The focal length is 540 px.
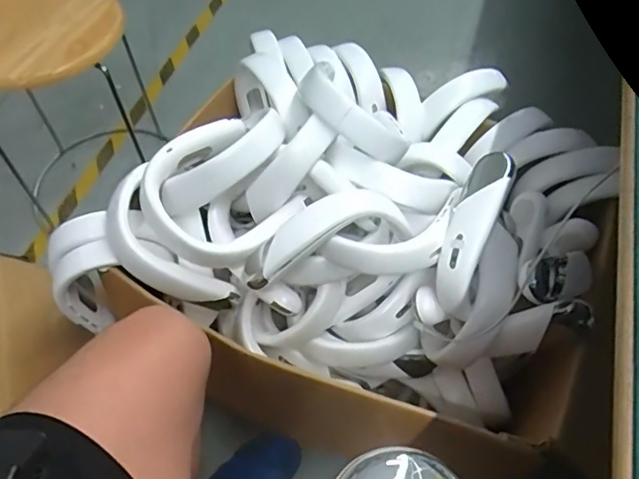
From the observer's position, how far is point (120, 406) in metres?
0.433

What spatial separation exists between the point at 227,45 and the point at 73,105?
0.490 meters

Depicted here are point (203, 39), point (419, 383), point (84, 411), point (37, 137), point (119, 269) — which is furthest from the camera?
point (203, 39)

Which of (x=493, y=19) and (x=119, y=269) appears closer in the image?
(x=119, y=269)

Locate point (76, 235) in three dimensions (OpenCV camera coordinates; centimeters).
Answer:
(-32.1, -0.5, 71.3)

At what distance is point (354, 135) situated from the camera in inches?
27.47

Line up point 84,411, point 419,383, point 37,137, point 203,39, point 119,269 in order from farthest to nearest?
point 203,39, point 37,137, point 419,383, point 119,269, point 84,411

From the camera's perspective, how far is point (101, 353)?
18.92 inches

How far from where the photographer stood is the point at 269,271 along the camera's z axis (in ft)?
2.163

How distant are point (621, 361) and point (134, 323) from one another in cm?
42.0

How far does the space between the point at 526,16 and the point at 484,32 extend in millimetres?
125

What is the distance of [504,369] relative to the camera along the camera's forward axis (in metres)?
0.925

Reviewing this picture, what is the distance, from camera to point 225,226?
2.598 ft

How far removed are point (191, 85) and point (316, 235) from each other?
1.067m

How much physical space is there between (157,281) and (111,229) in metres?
0.092

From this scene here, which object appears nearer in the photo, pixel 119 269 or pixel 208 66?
pixel 119 269

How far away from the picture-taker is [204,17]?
1.642 meters

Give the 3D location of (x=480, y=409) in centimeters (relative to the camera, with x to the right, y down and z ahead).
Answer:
(23.4, 24.8, 78.5)

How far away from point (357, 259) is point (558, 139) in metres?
0.389

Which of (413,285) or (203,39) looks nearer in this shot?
(413,285)

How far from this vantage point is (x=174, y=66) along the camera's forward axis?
1.585 metres

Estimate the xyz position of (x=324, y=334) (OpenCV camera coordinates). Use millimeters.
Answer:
(7, 136, 774)

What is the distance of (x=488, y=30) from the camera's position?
1.680m
